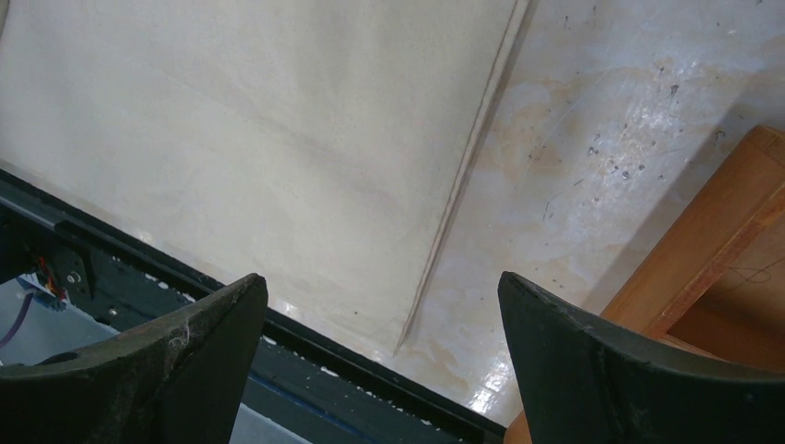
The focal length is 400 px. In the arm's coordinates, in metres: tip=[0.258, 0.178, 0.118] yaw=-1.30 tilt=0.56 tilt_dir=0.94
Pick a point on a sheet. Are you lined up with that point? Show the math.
Sheet: at (255, 129)
Going straight down, the gripper lands at: (447, 190)
Error right in the picture ≈ -0.133 m
Error up in the picture ≈ 0.026 m
Picture right, in the arm's axes = (cos(yaw), sin(yaw)) = (cos(-1.30), sin(-1.30)) = (0.267, -0.964)
Picture up, in the arm's axes = (-sin(yaw), cos(yaw)) = (0.964, 0.267)
Move = error right × picture right + error up × picture up = -0.133 × (0.267, -0.964) + 0.026 × (0.964, 0.267) = (-0.010, 0.135) m
Goal = tip + move = (0.258, 0.178) + (-0.010, 0.135) = (0.248, 0.313) m
Distance to move = √((-0.010)² + 0.135²) = 0.135 m
Lined up (within 0.02 m)? 0.135 ≥ 0.02, so no
